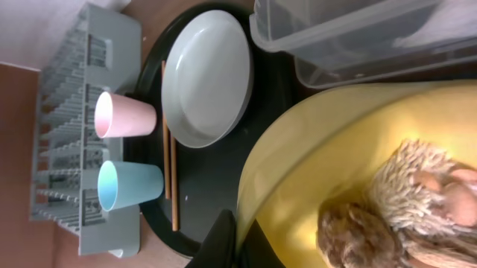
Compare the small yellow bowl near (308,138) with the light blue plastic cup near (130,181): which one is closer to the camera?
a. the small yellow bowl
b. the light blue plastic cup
a

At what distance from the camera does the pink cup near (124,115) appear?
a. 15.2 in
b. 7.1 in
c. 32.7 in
a

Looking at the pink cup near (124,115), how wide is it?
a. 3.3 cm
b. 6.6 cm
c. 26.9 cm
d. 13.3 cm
b

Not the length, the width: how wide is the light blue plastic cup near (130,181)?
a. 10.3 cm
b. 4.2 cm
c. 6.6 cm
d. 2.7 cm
c

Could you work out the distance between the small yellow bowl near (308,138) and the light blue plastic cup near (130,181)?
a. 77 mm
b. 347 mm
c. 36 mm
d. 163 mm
b

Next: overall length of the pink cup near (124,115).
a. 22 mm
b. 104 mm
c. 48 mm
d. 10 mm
b

